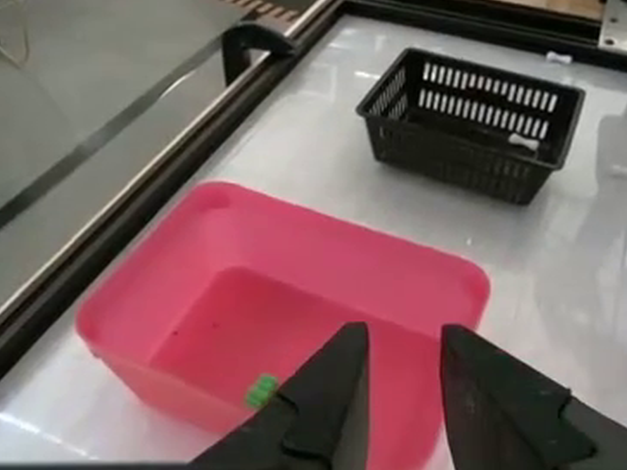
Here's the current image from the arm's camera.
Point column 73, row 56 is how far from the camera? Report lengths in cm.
Roughly 232.2 centimetres from the viewpoint.
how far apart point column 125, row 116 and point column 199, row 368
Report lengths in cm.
Just about 184.6 centimetres.
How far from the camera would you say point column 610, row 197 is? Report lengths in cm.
That's 42.1 centimetres.
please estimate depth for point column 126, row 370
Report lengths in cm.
Close to 27.4 centimetres.
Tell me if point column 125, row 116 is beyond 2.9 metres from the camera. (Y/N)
N
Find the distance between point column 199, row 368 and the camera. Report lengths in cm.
Around 33.2 centimetres.
